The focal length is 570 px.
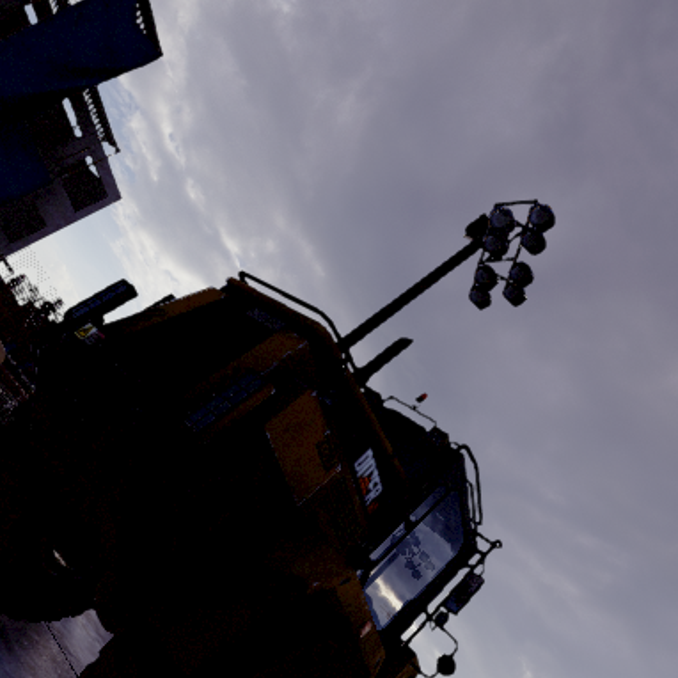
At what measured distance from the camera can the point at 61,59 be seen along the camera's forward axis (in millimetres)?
27021

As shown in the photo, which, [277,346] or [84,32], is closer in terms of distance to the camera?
[277,346]

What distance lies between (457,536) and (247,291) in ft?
14.1

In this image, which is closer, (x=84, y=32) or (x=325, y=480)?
(x=325, y=480)

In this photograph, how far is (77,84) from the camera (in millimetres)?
27904

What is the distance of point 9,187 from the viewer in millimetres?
28866

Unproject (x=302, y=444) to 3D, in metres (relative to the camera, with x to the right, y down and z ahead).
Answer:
(-0.23, 0.70, 3.71)

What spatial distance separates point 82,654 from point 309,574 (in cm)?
488

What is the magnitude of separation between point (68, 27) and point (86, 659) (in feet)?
93.1

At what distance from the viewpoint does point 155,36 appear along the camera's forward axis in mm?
29900

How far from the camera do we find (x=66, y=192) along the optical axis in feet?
118

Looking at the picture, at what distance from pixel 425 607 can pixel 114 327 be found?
4656 millimetres

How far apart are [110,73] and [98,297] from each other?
29406mm

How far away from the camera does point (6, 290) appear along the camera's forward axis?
33.8 meters

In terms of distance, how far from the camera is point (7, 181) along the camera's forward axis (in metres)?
28.7

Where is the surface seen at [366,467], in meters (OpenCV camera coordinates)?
(0.26, 1.15, 4.96)

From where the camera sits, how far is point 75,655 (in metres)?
6.28

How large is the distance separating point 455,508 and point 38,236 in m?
33.7

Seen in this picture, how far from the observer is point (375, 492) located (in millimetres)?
5204

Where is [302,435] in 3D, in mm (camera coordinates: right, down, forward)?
(-227, 640, 3679)
